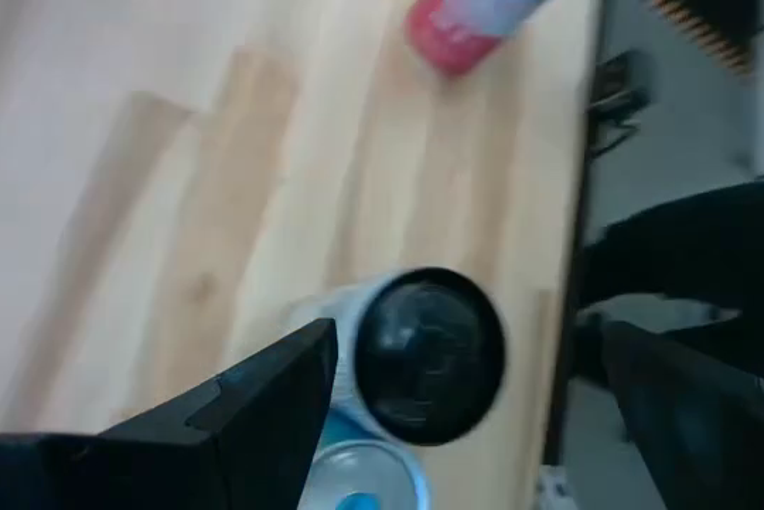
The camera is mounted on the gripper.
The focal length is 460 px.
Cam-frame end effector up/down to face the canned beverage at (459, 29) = up
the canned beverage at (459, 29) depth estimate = 301 millimetres
